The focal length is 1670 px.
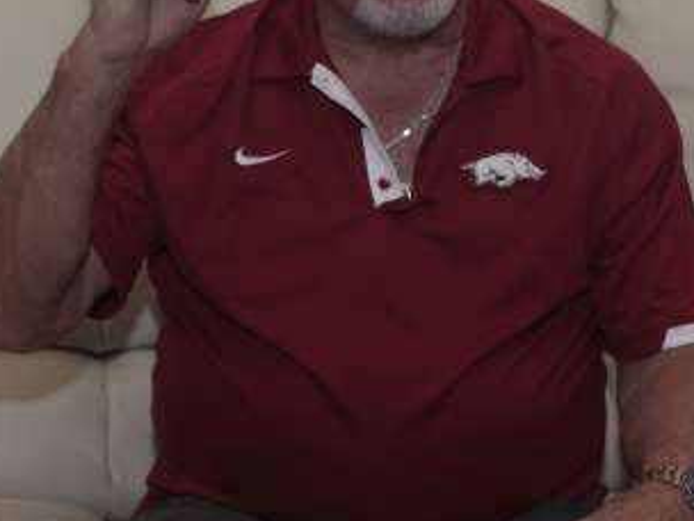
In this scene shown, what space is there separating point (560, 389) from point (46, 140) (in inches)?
22.7

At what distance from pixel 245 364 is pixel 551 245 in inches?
13.3

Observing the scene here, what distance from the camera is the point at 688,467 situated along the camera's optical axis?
5.18ft

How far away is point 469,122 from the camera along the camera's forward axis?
177cm

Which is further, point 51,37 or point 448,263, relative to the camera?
point 51,37

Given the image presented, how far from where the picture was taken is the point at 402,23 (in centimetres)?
173

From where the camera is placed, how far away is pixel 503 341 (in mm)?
1699

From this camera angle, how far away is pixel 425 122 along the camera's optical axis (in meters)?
1.81

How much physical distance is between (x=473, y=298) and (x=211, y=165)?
1.01 feet

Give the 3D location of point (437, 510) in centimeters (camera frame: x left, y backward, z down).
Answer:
(-9, -167, 25)

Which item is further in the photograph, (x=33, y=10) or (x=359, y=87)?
(x=33, y=10)

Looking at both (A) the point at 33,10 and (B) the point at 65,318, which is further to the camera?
(A) the point at 33,10

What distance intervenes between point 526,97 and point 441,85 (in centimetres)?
10

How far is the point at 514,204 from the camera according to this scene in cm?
173

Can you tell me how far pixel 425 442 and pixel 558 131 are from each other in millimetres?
361

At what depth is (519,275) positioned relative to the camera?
171cm

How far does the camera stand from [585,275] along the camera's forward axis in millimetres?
1756

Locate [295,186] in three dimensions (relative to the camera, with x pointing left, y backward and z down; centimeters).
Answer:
(5, -174, -8)

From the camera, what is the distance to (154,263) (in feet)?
5.98

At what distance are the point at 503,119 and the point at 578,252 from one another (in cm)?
16

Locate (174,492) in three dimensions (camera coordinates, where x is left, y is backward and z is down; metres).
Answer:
(0.18, -1.77, 0.24)
